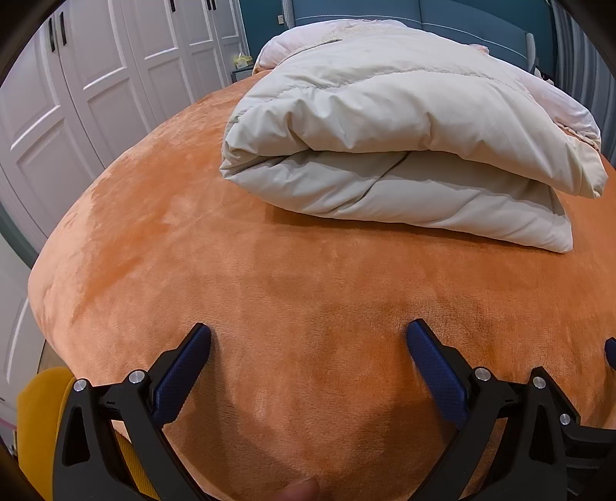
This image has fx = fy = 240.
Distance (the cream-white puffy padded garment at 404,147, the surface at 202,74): 69.7 inches.
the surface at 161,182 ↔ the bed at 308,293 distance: 8.4 inches.
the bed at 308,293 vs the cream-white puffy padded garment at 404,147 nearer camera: The cream-white puffy padded garment.
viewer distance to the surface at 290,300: 4.6 inches.
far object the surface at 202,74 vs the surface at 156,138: The surface at 202,74.
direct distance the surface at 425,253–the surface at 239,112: 4.9 inches.
